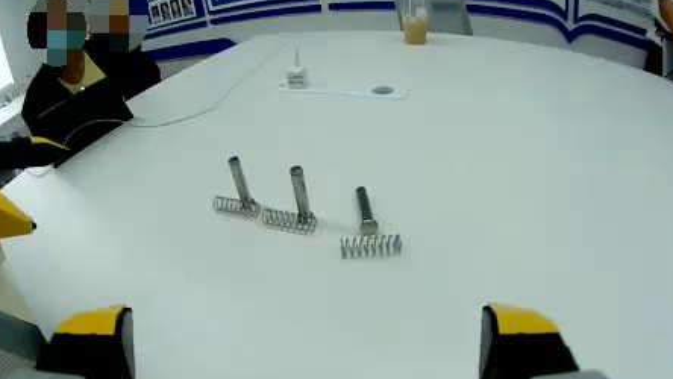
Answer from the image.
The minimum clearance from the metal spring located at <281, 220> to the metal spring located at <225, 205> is 0.4 inches.
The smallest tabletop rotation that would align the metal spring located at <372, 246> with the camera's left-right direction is 5°.
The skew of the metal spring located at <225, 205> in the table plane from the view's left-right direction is 13°.
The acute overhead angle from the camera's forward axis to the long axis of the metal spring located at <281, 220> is 72°.
